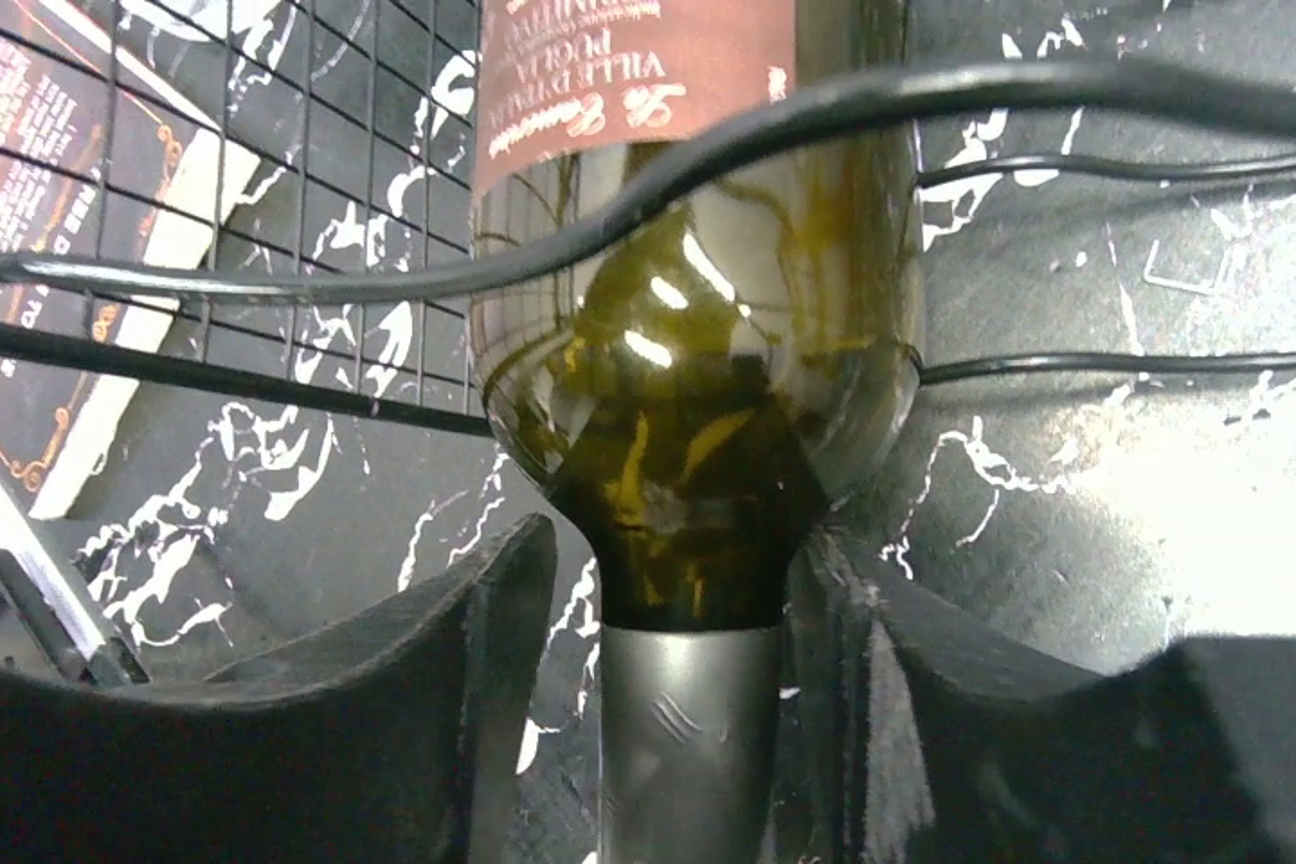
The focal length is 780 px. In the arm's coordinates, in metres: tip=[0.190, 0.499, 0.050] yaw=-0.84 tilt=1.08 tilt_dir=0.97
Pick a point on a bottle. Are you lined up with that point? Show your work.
Bottle: pixel (699, 364)
Where the gripper would land, going straight down: (672, 532)
Gap right in the image ~ 0.028 m
Gap up in the image ~ 0.018 m
Image right, in the arm's axes = (cos(yaw), sin(yaw)) = (cos(-0.84), sin(-0.84)) = (0.667, -0.745)
Image up, in the arm's axes = (-sin(yaw), cos(yaw)) = (0.745, 0.667)
Move = gap right * image right + gap up * image up = 0.028 * (0.667, -0.745) + 0.018 * (0.745, 0.667) = (0.032, -0.009) m
Target = tip + move = (0.190, 0.499) + (0.032, -0.009) = (0.222, 0.490) m
Distance to move = sqrt(0.032**2 + (-0.009)**2) = 0.033 m
Lined up (within 0.02 m)? 0.033 >= 0.02, so no
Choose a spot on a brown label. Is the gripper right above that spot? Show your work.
Brown label: pixel (603, 71)
Where the gripper would land, going straight down: (672, 532)
Gap right in the image ~ 0.017 m, after correcting for the viewing angle (in raw pixels, the point is left of the landing spot)
Gap up in the image ~ 0.057 m
Image right, in the arm's axes = (cos(yaw), sin(yaw)) = (cos(-0.84), sin(-0.84)) = (0.667, -0.745)
Image up, in the arm's axes = (-sin(yaw), cos(yaw)) = (0.745, 0.667)
Move = gap right * image right + gap up * image up = 0.017 * (0.667, -0.745) + 0.057 * (0.745, 0.667) = (0.054, 0.025) m
Target = tip + move = (0.190, 0.499) + (0.054, 0.025) = (0.244, 0.524) m
Distance to move = sqrt(0.054**2 + 0.025**2) = 0.060 m
Lined up (within 0.02 m)? 0.060 >= 0.02, so no
